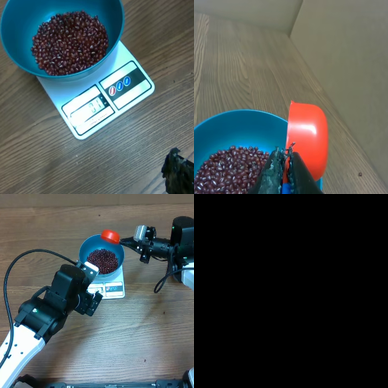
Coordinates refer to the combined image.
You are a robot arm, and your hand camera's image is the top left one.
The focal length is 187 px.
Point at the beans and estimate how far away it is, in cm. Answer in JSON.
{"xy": [69, 42], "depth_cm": 28.9}
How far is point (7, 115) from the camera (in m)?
0.327
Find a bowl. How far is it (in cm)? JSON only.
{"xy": [14, 50], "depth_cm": 26.5}
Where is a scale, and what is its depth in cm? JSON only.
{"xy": [58, 91], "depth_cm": 30.5}
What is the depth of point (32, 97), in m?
0.331
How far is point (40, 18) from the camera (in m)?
0.313
